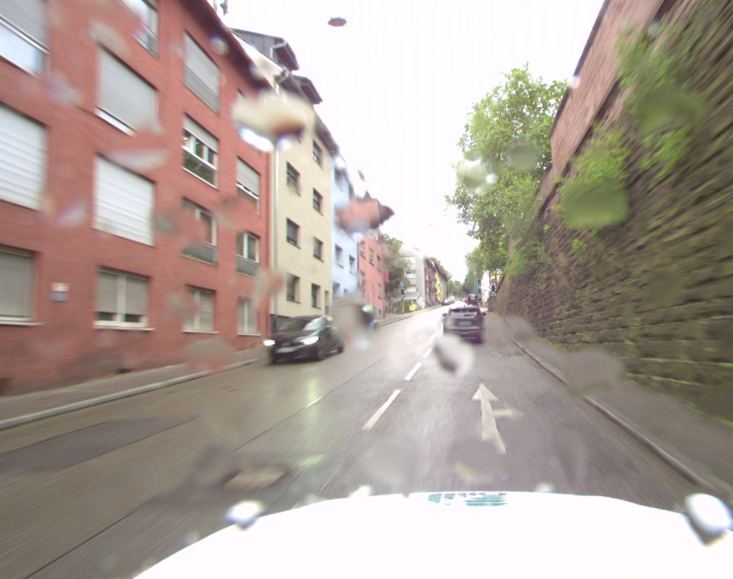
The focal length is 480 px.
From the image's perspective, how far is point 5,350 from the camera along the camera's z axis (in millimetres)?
10781

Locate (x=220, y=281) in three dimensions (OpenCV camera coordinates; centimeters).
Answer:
(-497, -25, 1878)

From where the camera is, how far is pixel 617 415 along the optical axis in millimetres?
5921

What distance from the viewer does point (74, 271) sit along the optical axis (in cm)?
1250

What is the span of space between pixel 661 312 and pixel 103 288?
12.8m

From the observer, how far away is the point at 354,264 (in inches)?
1541

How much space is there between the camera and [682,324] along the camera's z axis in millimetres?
6596

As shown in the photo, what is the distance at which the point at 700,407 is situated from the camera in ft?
18.7

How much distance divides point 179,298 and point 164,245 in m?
1.64

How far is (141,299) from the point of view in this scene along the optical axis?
14878mm

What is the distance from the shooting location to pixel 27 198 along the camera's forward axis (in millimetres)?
11610

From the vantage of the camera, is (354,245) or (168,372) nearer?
(168,372)

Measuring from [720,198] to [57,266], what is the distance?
1299 centimetres

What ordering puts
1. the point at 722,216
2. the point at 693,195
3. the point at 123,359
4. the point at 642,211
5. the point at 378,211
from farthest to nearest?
the point at 378,211, the point at 123,359, the point at 642,211, the point at 693,195, the point at 722,216

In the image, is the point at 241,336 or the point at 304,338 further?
the point at 241,336

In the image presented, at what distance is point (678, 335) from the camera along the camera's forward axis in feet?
22.1

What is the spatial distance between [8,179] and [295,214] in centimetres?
1557

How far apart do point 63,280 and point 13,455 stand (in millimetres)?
6366

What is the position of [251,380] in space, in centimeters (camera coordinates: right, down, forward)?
(-255, 213, 1213)

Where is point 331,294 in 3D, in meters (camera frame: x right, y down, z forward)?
(-1.86, 0.33, 31.95)

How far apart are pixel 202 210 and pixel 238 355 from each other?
16.7 feet

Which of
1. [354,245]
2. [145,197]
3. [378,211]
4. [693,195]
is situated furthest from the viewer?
[378,211]

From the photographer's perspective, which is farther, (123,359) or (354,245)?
(354,245)
